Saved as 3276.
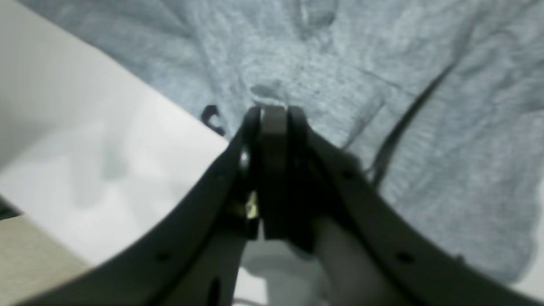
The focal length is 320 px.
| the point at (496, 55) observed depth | 20 centimeters |
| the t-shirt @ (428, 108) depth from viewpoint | 20 centimeters |
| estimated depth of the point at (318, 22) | 20 centimeters |
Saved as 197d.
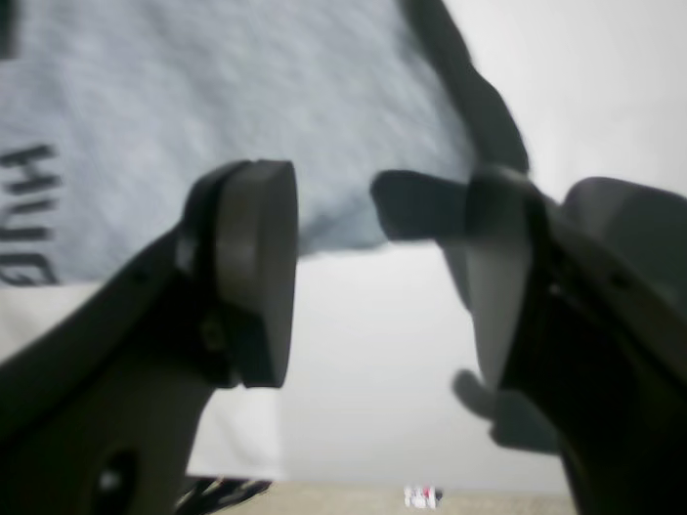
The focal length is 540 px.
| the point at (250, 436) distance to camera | 23 centimeters |
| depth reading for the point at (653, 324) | 7 centimeters |
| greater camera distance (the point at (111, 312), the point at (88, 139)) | the point at (88, 139) |
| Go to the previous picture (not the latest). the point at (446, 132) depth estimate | 21 centimeters |
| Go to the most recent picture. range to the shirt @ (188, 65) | 21 centimeters |
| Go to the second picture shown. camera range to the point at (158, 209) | 23 centimeters |
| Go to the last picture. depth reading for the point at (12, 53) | 25 centimeters |
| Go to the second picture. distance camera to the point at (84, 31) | 23 centimeters |
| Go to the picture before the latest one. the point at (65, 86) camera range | 22 centimeters |
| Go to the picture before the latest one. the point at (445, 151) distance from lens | 21 centimeters |
